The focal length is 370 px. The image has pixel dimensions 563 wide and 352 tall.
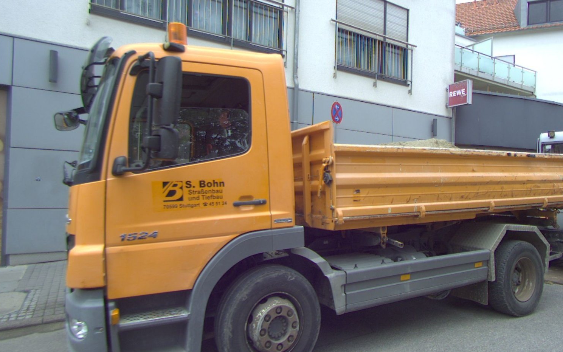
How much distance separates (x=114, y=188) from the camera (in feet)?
8.14

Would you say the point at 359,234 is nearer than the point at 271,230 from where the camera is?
No

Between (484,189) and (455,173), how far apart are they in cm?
53

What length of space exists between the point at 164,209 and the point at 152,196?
0.38ft

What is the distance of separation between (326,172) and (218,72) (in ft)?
3.75

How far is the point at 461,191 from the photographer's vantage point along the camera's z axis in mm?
3797

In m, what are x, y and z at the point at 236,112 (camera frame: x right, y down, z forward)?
(-0.42, -0.57, 3.52)

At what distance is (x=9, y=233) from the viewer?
6.38 metres

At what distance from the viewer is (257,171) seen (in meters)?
2.91

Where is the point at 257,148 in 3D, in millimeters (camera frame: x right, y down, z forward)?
(-183, -205, 2929)

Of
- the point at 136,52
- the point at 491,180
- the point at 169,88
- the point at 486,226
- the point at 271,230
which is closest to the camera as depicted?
the point at 169,88

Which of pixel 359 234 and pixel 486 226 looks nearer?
pixel 359 234

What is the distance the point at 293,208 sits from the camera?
3.58 m

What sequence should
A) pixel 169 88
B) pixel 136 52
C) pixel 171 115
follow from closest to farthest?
pixel 169 88, pixel 171 115, pixel 136 52

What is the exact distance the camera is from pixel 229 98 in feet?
13.3

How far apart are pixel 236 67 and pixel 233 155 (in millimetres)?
663

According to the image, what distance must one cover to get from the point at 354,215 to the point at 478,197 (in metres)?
1.71

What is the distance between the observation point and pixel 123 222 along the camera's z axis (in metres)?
2.50

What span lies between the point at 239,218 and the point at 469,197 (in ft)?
8.35

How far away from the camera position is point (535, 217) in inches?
192

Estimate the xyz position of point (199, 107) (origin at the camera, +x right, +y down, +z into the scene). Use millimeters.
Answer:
(-1021, -823, 4782)

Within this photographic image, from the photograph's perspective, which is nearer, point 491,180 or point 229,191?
point 229,191

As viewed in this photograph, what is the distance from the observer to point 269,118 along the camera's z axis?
2972 mm
